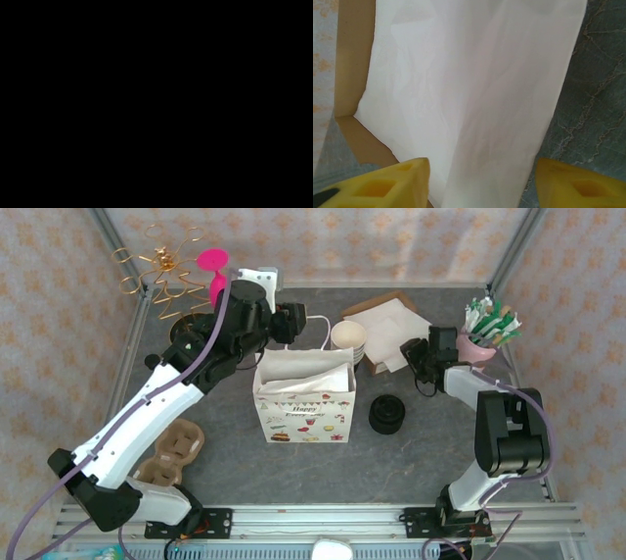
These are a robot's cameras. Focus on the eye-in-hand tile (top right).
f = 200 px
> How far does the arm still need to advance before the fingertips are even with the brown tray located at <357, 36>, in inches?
About 6.8 in.
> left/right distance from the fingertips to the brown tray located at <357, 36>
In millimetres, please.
Left 146 mm.
